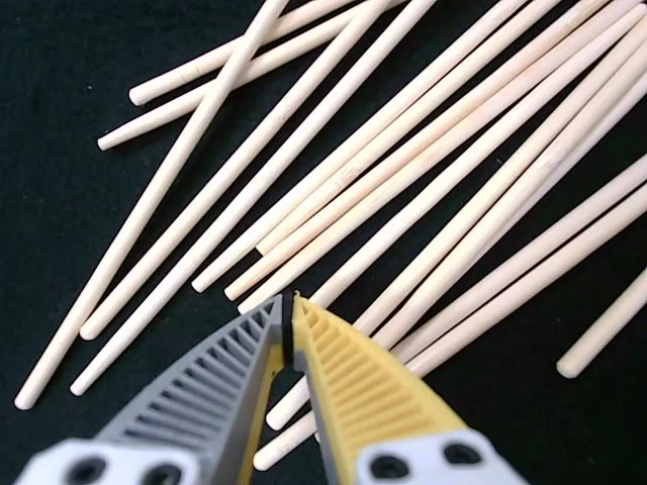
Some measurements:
nearer to lens (the point at (623, 398) / the point at (162, 400))	point at (162, 400)
closer to viewer the point at (606, 107) vs the point at (150, 465)	point at (150, 465)
the point at (623, 398) to the point at (150, 465) dist (inches)	4.8
the point at (247, 121) camera distance (inches)	6.0
the point at (145, 429) camera depth (inches)	3.2
the point at (346, 162) depth (from camera) (inches)	5.6
